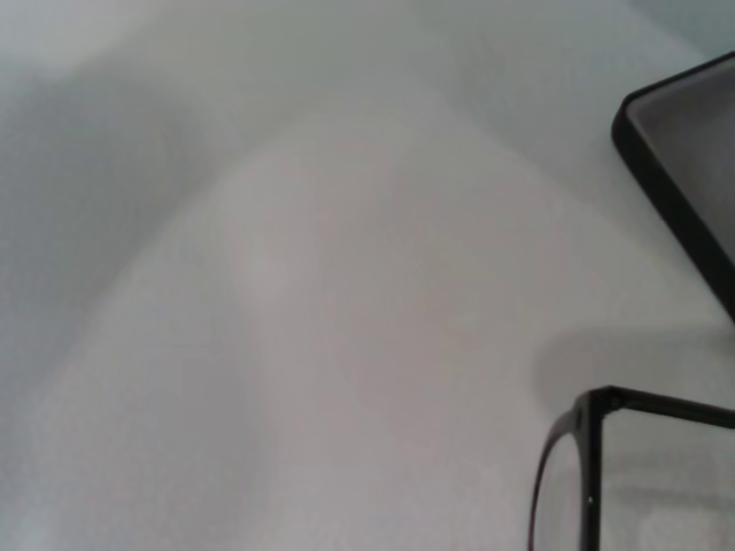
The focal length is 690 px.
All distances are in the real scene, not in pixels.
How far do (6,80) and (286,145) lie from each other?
95 mm

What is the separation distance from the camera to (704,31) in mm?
237

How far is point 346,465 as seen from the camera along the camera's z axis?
0.624ft

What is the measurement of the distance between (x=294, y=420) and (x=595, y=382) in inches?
3.37

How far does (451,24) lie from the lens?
235 mm

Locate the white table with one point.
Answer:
[287,287]

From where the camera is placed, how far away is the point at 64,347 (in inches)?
7.87

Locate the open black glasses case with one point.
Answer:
[678, 184]

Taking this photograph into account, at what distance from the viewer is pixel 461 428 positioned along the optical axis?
0.19 meters

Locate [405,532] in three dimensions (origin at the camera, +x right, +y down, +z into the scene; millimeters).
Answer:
(8, 67, 185)

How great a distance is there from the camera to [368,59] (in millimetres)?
231

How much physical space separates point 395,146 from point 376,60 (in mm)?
32

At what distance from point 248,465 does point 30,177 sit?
0.11 meters

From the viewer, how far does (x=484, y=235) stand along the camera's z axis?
8.32 inches

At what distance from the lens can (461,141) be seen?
0.727 ft

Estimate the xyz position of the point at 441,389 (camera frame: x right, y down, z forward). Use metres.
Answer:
(0.019, 0.032, 0.197)
